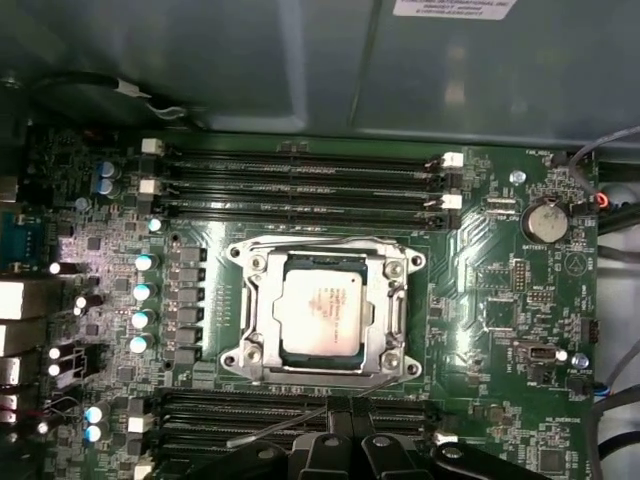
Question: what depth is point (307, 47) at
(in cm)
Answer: ~12.7 centimeters.

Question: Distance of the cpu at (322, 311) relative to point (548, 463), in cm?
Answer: ~14.2 centimeters.

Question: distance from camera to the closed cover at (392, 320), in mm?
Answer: ~199 millimeters.

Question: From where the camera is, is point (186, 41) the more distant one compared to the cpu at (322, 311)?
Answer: No.

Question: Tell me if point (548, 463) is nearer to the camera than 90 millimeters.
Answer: No.

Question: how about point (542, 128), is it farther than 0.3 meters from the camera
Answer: No.

